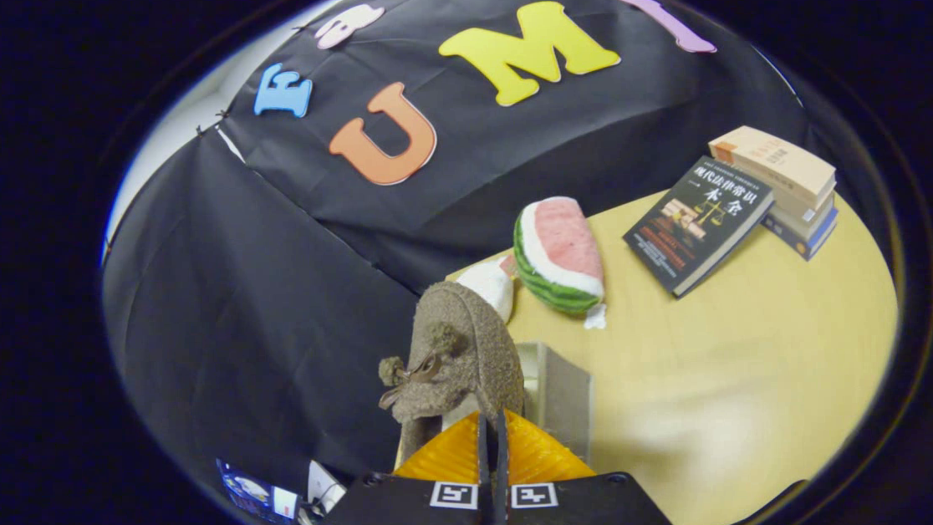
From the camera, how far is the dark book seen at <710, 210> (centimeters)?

~32.7 cm.

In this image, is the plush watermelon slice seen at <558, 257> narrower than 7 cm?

No.

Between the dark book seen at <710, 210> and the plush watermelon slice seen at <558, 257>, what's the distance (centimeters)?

~29.1 cm.

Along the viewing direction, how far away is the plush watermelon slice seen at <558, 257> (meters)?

~0.438 m.

